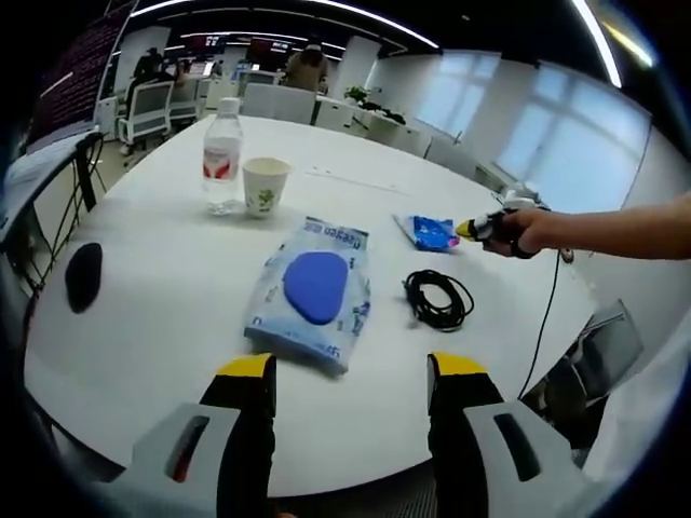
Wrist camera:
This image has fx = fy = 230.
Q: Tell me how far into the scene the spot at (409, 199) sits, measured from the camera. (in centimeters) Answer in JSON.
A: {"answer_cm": 59.9}
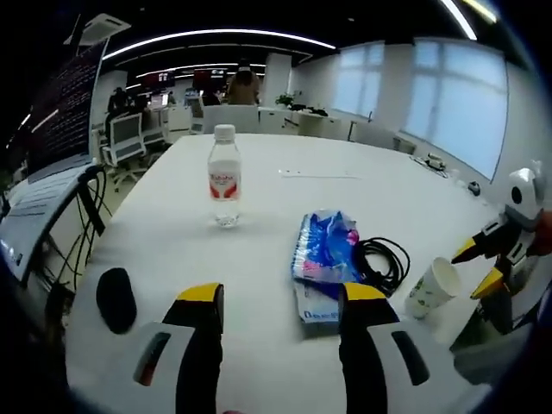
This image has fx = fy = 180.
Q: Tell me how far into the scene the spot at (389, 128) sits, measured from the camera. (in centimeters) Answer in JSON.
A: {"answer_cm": 246.0}
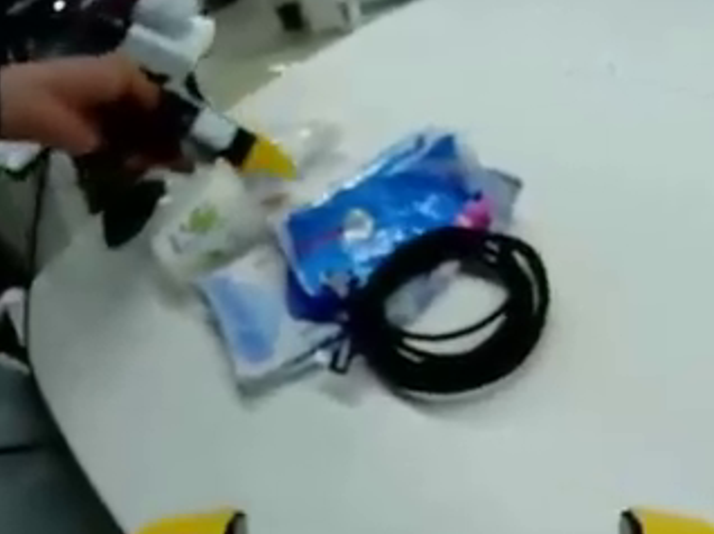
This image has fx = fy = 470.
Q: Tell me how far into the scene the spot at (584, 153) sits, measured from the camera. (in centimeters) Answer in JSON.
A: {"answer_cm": 33.1}
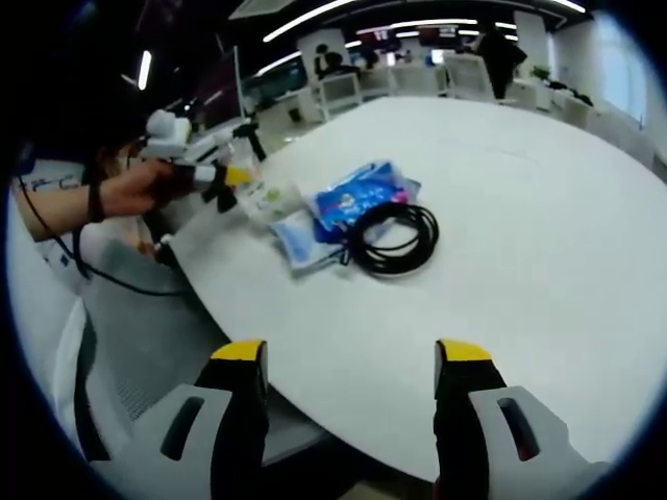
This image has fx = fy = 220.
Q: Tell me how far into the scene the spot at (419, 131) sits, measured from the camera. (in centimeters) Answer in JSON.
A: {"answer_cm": 50.7}
